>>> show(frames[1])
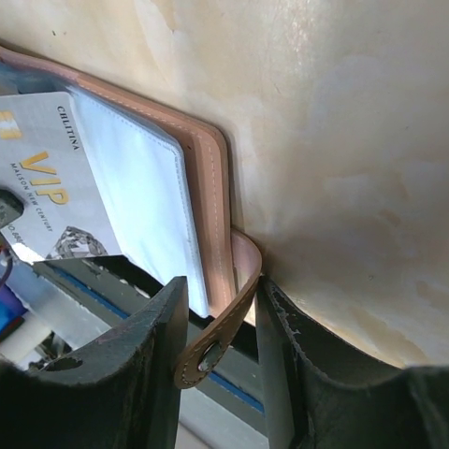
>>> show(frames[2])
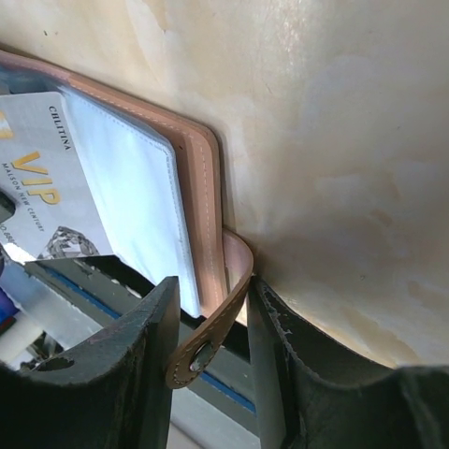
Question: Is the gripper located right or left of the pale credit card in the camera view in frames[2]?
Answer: right

